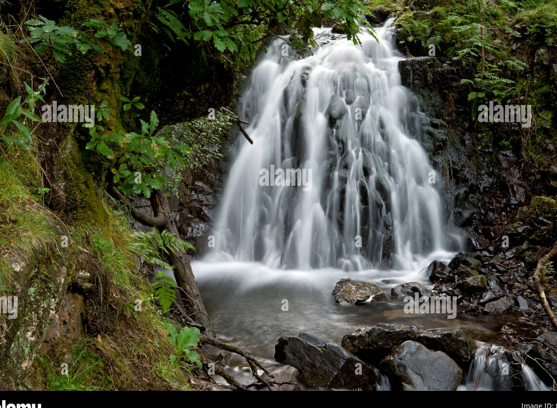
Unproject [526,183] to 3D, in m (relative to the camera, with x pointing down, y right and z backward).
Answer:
(-0.57, 6.95, -10.49)

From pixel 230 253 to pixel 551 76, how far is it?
34.2 feet

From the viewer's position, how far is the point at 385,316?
682cm

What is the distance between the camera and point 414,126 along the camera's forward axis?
11.4 m

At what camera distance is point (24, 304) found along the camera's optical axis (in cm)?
214

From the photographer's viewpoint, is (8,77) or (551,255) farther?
(551,255)

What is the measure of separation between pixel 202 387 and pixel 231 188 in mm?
8377

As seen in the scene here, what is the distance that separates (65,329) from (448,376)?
4243 mm

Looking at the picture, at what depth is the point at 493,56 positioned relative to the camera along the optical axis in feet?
38.6

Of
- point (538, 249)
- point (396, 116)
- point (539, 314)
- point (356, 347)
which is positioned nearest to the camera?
point (356, 347)

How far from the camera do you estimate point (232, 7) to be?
11.6ft

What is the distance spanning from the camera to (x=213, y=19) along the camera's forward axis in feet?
10.4

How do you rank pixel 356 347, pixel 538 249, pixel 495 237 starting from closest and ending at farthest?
pixel 356 347, pixel 538 249, pixel 495 237

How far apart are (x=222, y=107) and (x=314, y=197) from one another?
19.5ft

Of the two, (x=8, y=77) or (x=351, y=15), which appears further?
(x=351, y=15)

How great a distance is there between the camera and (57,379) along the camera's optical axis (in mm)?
2327

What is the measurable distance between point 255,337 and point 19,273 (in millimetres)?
4452

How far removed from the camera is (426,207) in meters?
10.4

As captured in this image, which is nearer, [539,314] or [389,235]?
[539,314]

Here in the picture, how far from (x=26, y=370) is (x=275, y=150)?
31.9ft

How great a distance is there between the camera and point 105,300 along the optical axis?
284 centimetres

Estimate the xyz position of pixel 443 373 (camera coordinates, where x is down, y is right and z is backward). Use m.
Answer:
(2.07, 2.02, -4.62)

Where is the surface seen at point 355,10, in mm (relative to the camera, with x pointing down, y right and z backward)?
(-1818, 726, -3533)
